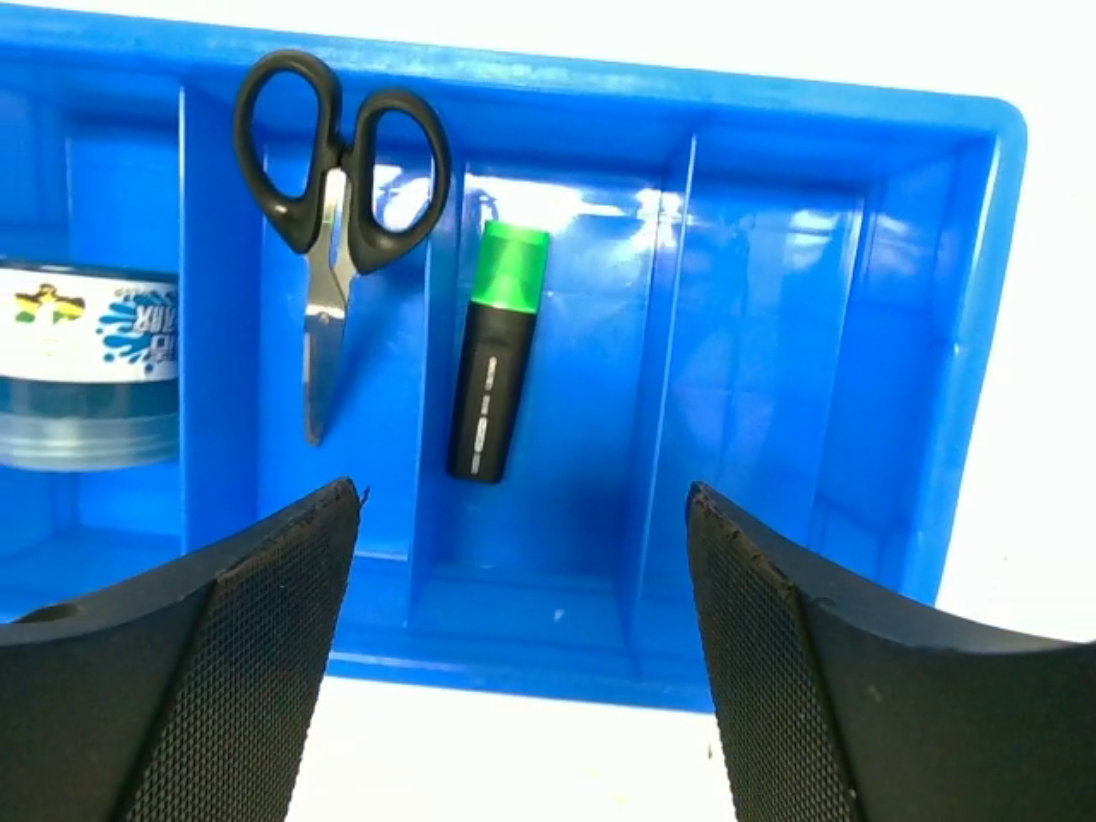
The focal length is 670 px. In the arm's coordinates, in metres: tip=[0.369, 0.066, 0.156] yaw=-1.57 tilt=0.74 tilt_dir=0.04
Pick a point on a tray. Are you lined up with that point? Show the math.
Tray: pixel (966, 326)
Spot straight below the gripper: (547, 413)
Gap right in the picture ≈ 0.128 m
Gap up in the picture ≈ 0.038 m
Picture right, in the arm's axes = (cos(yaw), sin(yaw)) = (cos(-1.57), sin(-1.57)) = (0.001, -1.000)
Picture up, in the arm's axes = (-sin(yaw), cos(yaw)) = (1.000, 0.001)
Move = gap right × picture right + gap up × picture up = 0.128 × (0.001, -1.000) + 0.038 × (1.000, 0.001) = (0.038, -0.128) m
Goal = tip + move = (0.369, 0.066) + (0.038, -0.128) = (0.407, -0.062) m
Distance to move = √(0.038² + (-0.128)²) = 0.134 m
Lined up (within 0.02 m)? 0.134 ≥ 0.02, so no
